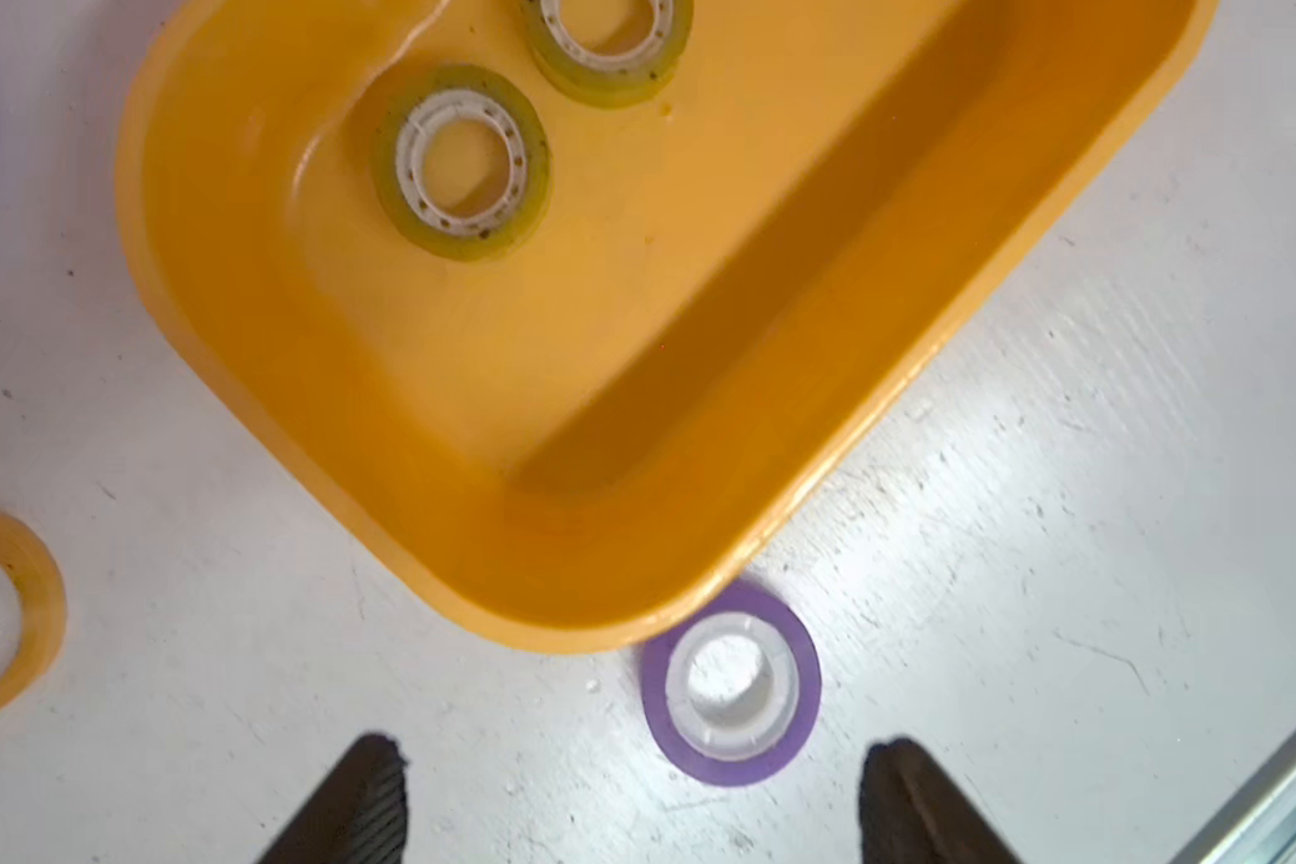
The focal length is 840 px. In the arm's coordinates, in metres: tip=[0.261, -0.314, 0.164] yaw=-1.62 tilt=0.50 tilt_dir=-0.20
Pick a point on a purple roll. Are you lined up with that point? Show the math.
Purple roll: at (729, 743)
Where the gripper would land: (584, 523)
Offset right in the image ≈ 0.044 m
Offset up in the image ≈ -0.066 m
Image right, in the arm's axes = (cos(yaw), sin(yaw)) = (cos(-1.62), sin(-1.62)) = (-0.049, -0.999)
Image up, in the arm's axes = (-sin(yaw), cos(yaw)) = (0.999, -0.049)
Move = offset right × image right + offset up × image up = 0.044 × (-0.049, -0.999) + (-0.066) × (0.999, -0.049) = (-0.068, -0.041) m
Target = tip + move = (0.261, -0.314) + (-0.068, -0.041) = (0.193, -0.355) m
Distance to move = √((-0.068)² + (-0.041)²) = 0.079 m
Lined up (within 0.02 m)? 0.079 ≥ 0.02, so no
